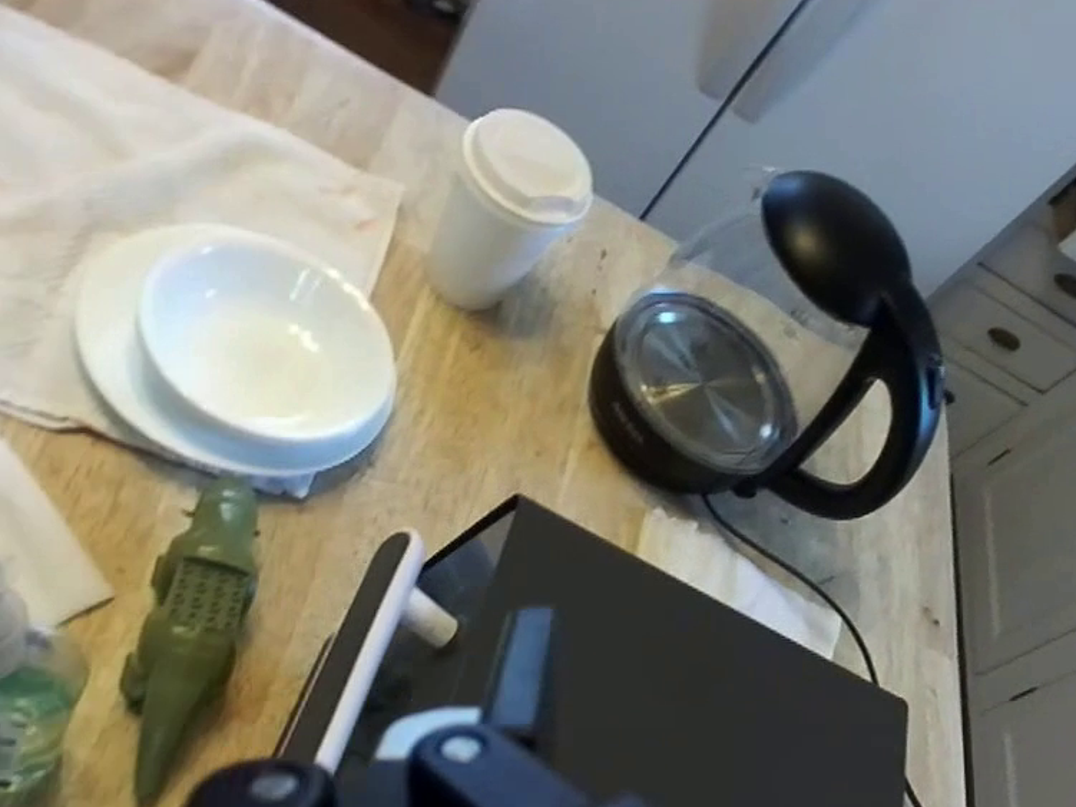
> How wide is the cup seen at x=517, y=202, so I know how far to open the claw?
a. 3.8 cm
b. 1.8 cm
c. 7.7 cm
c
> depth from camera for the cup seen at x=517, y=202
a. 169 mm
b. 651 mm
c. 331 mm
b
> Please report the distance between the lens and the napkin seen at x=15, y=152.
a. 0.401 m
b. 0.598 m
b
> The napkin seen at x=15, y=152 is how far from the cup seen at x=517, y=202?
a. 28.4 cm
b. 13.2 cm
a
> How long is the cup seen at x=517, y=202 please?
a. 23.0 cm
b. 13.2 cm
b
